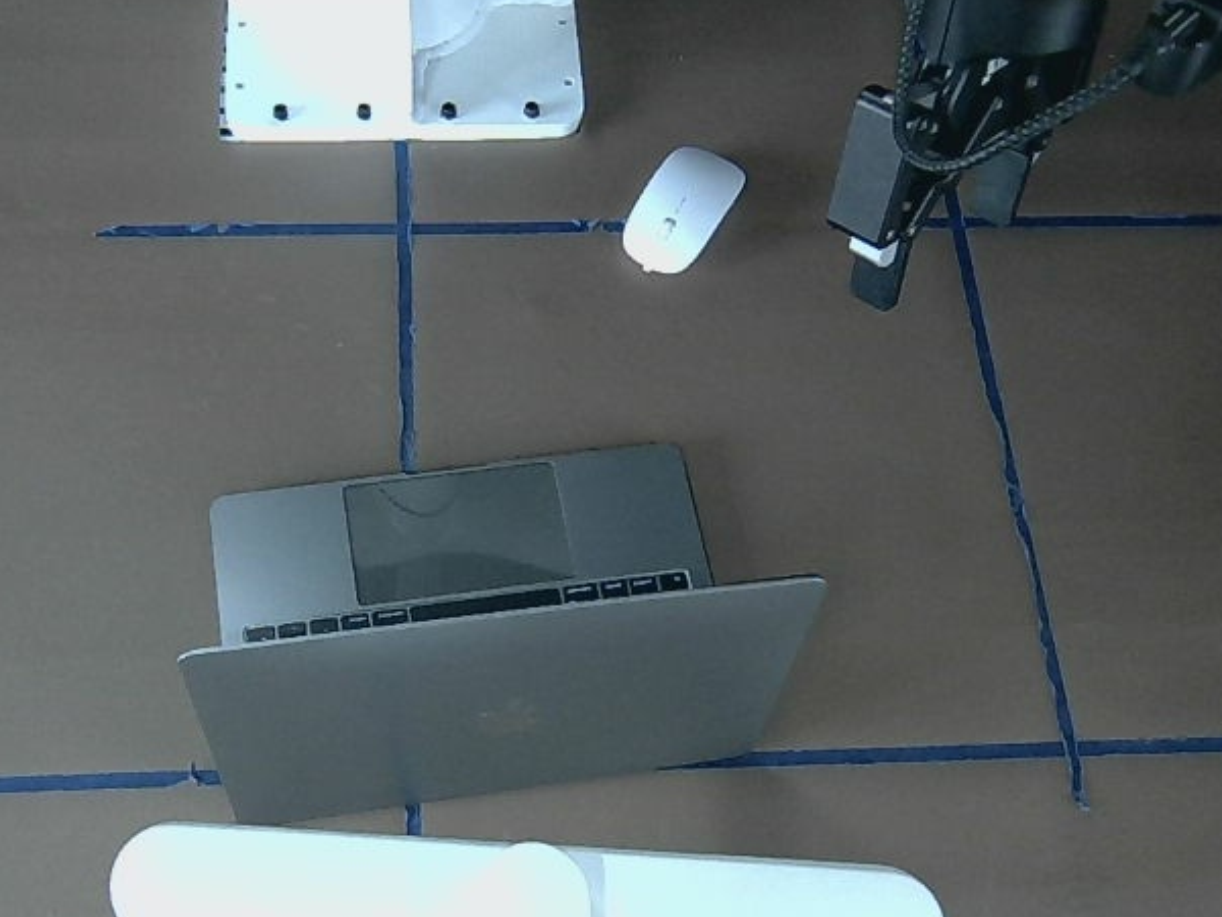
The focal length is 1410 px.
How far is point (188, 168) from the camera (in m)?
1.014
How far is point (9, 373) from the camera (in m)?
0.933
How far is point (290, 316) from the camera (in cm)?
96.4
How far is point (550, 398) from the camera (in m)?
0.948
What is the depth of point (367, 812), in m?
0.814
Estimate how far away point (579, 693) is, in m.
0.719
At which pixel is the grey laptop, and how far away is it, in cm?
(422, 640), 65.3 cm
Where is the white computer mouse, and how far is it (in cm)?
(683, 204), 98.6 cm
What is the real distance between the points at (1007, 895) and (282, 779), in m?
0.423
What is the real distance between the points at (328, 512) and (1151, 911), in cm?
54.6
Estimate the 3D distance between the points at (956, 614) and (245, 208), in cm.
56.4
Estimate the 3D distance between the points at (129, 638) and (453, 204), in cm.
39.3
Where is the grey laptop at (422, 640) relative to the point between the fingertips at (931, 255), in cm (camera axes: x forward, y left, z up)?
1.5, 23.2, -17.5
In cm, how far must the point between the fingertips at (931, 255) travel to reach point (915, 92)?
11.2
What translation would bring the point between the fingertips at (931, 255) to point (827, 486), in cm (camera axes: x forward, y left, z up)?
29.0, -1.9, -8.0
